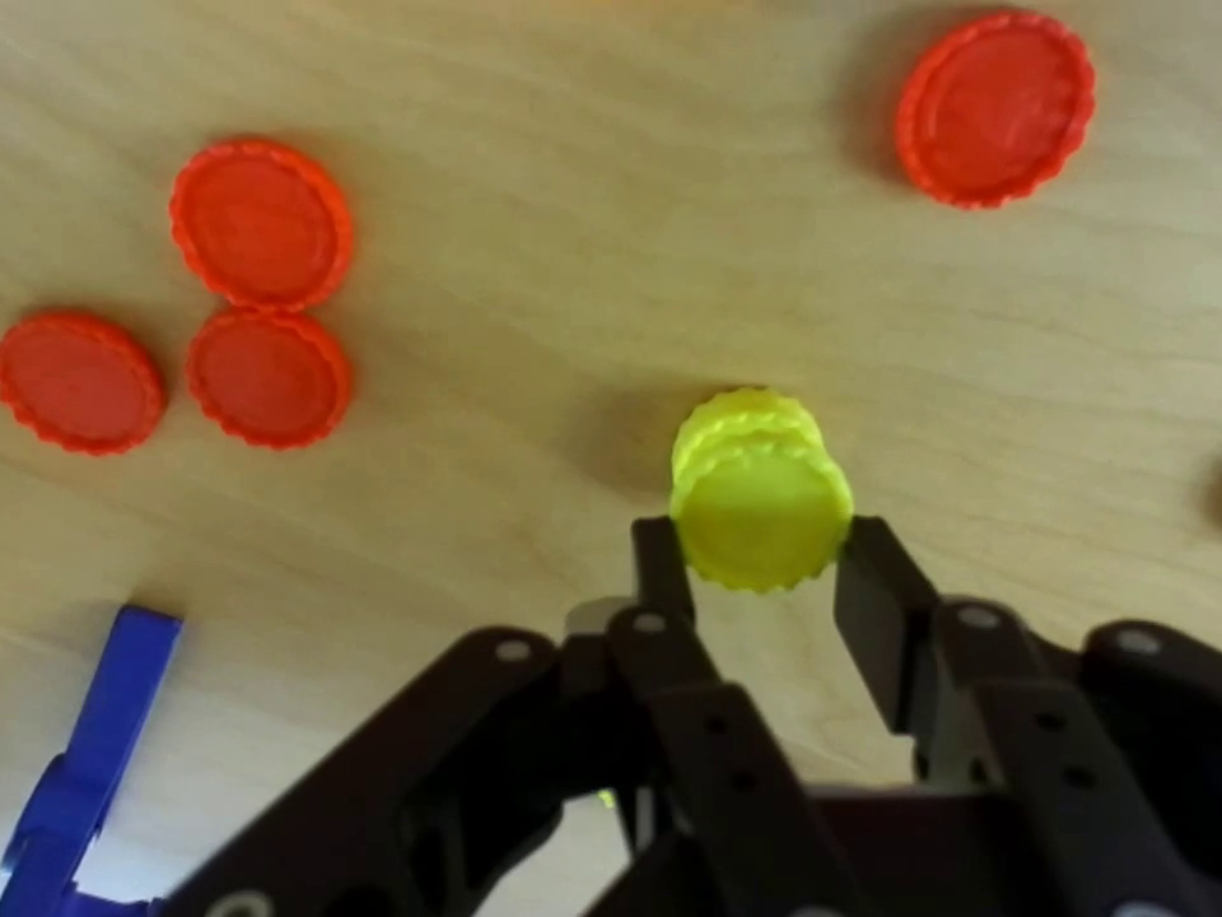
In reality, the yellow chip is 3cm wide.
